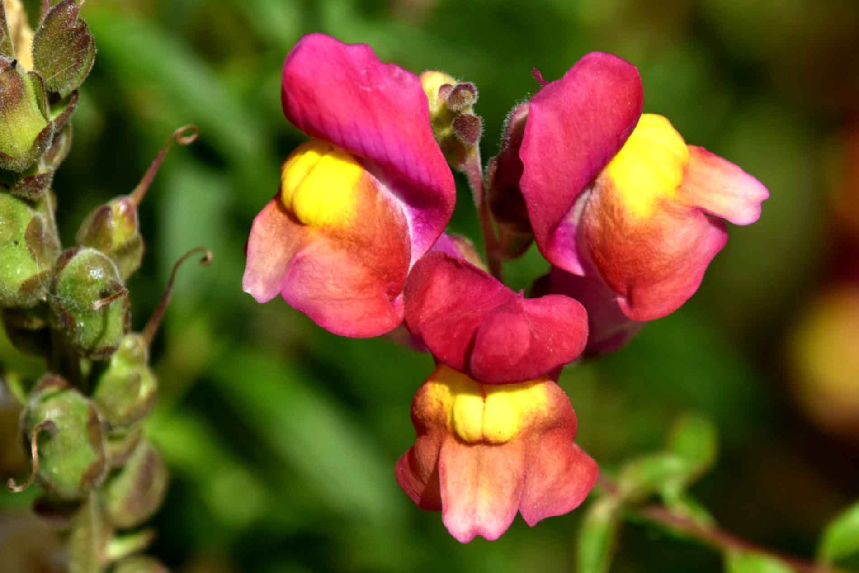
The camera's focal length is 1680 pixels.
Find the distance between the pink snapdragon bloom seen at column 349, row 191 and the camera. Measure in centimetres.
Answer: 19.6 cm
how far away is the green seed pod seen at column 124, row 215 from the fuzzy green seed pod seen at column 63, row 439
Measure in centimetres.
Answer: 2.8 cm
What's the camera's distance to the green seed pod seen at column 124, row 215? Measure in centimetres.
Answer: 20.5 cm
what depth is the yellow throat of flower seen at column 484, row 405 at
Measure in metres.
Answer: 0.194 m
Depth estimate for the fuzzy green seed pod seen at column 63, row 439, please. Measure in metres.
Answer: 0.202 m
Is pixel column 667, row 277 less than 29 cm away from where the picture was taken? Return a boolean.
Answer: true
